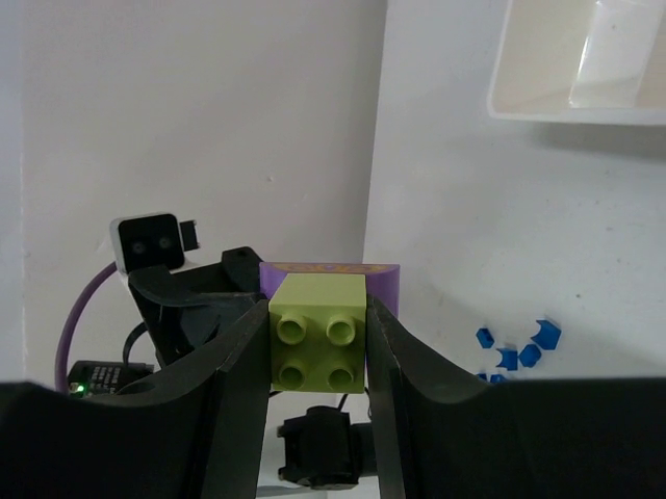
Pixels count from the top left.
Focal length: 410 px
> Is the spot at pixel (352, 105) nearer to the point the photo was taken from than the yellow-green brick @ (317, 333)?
Nope.
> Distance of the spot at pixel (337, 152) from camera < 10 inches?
Nope.
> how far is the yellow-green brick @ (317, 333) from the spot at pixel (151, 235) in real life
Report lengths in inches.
8.3 inches.
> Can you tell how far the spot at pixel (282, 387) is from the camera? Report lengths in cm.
13.1 centimetres.
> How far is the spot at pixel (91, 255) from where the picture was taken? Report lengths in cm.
68.1 centimetres.
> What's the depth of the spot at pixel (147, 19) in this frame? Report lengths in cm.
64.1 centimetres.
